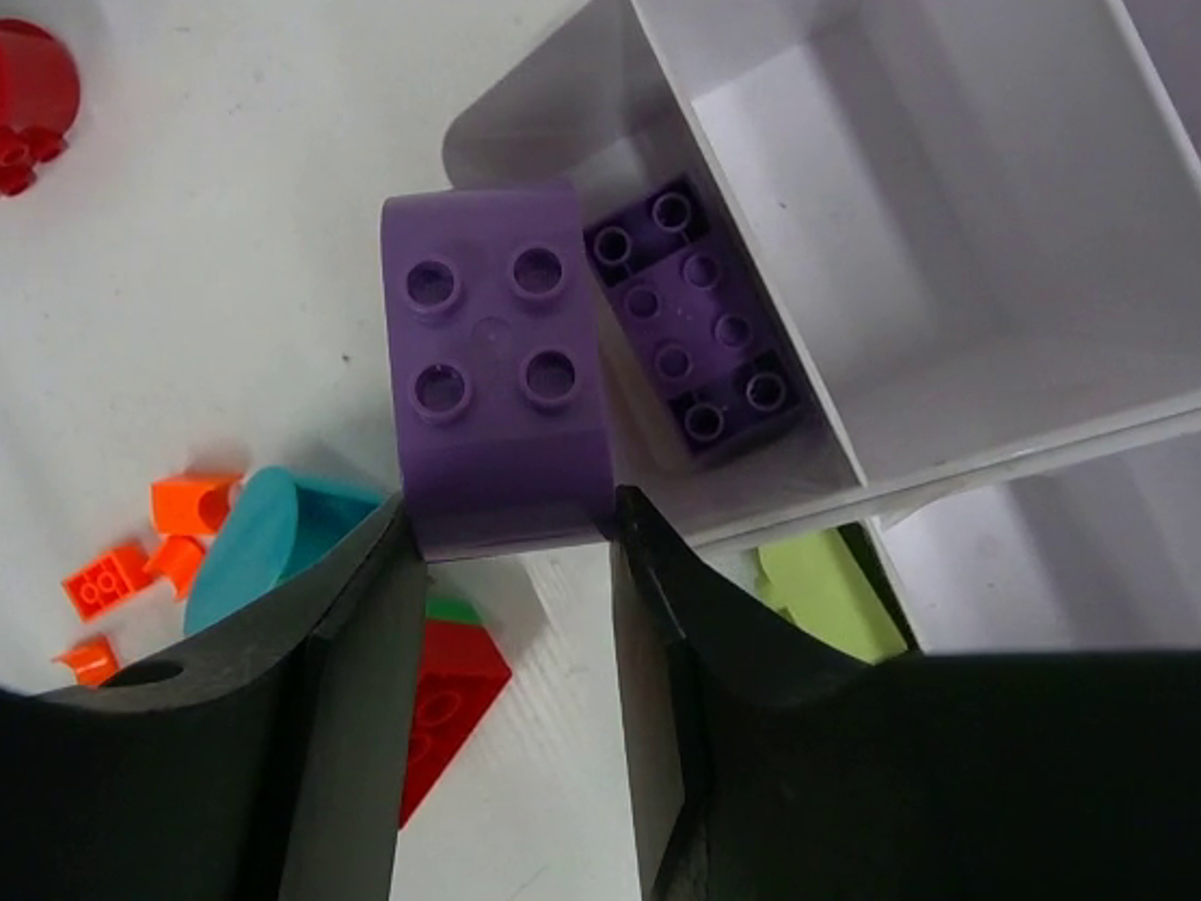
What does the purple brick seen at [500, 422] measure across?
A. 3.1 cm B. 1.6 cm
A
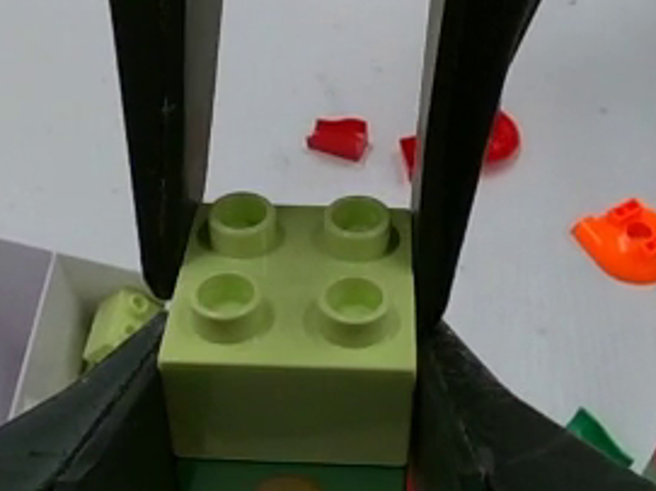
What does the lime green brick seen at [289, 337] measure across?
3.1 cm
